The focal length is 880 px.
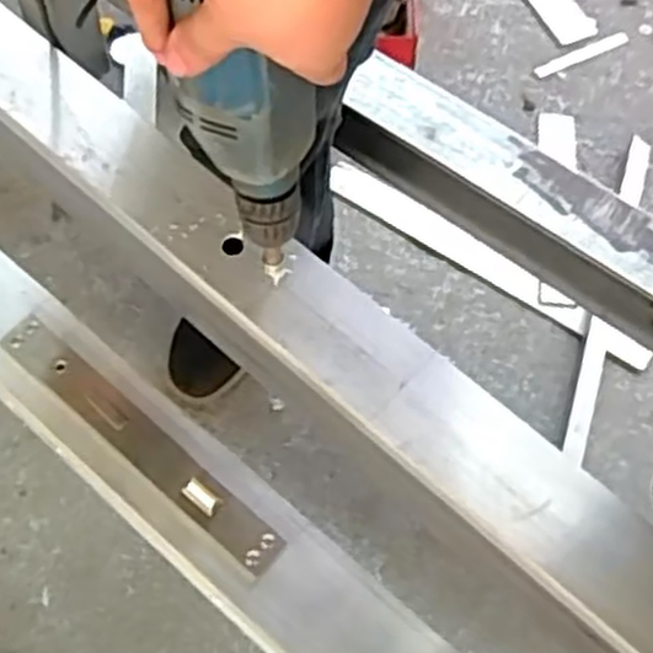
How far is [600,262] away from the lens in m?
0.862

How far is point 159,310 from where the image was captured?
1166mm

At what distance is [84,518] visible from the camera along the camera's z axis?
104.9 cm

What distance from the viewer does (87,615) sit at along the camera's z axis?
1008mm

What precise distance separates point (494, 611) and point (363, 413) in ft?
1.760

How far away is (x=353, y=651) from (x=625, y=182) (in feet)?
3.133

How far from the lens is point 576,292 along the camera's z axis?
0.912 m

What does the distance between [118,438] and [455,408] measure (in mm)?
224

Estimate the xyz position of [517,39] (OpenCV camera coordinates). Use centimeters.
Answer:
(28.8, -44.1, 142.6)

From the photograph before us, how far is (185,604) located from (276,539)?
0.536m

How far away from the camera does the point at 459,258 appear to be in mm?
1246

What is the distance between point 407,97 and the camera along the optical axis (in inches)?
35.63

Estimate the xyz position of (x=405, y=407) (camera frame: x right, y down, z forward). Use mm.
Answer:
(50, 55, 587)

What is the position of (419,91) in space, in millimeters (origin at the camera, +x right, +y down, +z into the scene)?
(89, -232, 904)

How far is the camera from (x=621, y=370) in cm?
118.8

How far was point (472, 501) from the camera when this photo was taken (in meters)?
0.567
